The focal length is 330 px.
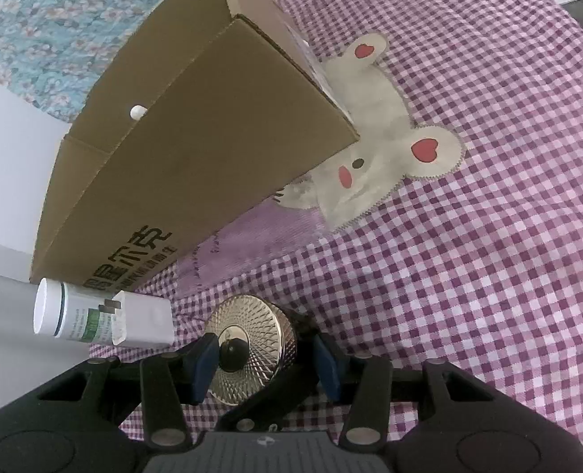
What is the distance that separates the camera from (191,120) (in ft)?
0.509

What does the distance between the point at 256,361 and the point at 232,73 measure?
12.6 cm

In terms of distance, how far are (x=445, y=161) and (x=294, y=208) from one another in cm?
9.7

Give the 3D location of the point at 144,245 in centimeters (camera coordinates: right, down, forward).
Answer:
(-11.3, 0.6, 24.3)

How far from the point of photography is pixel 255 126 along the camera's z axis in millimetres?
170

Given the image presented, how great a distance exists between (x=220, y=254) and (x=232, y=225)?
23 mm

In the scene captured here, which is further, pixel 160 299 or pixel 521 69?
pixel 160 299

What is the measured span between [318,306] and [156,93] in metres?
0.305

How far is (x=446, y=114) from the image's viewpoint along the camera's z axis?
0.542 feet

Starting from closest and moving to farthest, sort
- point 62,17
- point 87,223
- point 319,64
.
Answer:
point 87,223 → point 319,64 → point 62,17

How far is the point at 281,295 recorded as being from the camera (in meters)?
0.198

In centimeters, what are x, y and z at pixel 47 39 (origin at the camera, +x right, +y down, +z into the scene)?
(-69.0, -60.1, 65.5)

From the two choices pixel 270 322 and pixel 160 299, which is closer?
pixel 270 322

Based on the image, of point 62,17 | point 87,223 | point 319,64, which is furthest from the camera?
point 62,17

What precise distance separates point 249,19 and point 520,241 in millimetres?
150

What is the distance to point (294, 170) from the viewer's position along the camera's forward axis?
21.0 cm

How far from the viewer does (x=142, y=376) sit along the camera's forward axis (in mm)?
76

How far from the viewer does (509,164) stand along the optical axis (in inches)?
5.38

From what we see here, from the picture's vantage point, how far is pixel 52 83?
80.2cm

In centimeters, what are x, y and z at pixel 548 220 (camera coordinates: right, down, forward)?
(11.6, -1.0, 11.8)

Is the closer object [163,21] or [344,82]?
[344,82]

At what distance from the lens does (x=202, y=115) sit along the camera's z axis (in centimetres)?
15.4

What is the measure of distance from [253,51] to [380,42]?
0.423 feet
